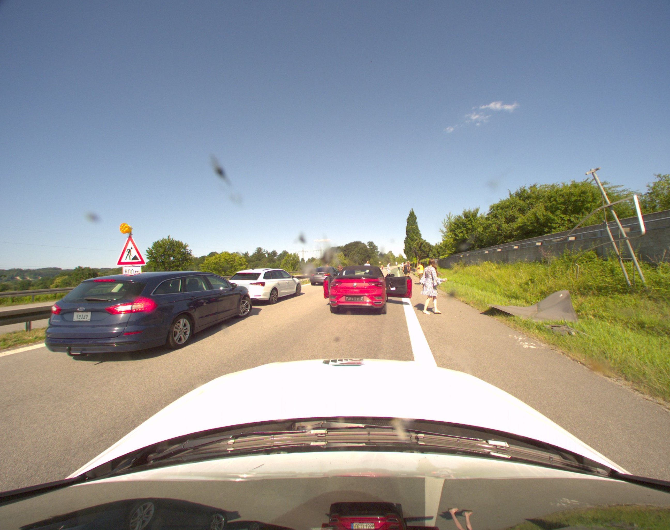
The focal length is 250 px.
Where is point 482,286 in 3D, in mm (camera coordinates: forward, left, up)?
(15095, -8587, -1356)

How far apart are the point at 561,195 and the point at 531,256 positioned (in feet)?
11.7

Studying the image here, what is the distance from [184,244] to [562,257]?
42.1 m

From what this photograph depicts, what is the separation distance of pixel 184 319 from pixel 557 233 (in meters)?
15.7

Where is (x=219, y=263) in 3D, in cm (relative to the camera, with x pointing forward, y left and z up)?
(4531, 2171, -4)

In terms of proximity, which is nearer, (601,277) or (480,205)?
(601,277)

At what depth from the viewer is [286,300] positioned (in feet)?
37.3

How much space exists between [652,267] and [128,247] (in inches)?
651

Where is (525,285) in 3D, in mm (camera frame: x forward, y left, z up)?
(10909, -8089, -941)

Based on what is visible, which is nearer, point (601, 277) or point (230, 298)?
point (230, 298)

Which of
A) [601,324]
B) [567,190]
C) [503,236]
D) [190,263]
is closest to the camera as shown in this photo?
[601,324]

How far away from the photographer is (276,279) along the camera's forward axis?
10711 mm

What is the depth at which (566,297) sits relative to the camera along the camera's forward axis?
25.5 feet

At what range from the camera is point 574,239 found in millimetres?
10560

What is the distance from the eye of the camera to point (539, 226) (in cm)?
1528

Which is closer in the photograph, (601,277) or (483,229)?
(601,277)

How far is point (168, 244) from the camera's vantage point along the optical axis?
36338mm

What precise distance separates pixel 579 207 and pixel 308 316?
1567 centimetres

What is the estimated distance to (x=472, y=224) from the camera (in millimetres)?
27606

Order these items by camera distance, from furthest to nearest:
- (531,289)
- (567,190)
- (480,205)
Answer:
(480,205)
(567,190)
(531,289)

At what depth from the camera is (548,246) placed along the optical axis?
1289 centimetres

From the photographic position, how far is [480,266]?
64.2 feet

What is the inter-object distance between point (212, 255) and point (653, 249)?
51001mm
